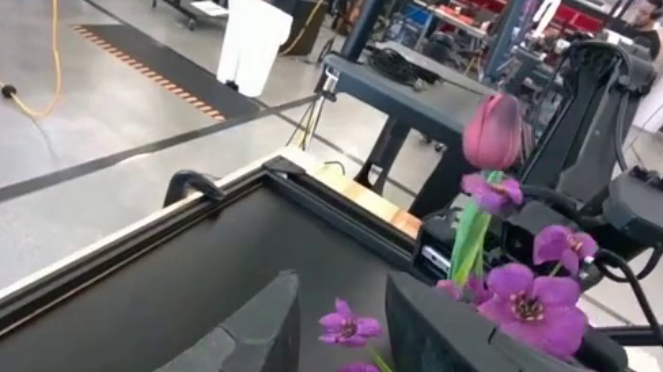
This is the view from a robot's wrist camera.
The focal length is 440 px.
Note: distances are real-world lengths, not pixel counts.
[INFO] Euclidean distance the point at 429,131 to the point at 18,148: 1.83 m
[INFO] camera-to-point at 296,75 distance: 4.10 m
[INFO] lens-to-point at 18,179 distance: 1.72 m
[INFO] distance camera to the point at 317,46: 4.88 m
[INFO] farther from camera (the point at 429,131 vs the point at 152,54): the point at 152,54
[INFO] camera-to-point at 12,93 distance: 2.18 m
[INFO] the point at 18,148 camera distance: 1.88 m
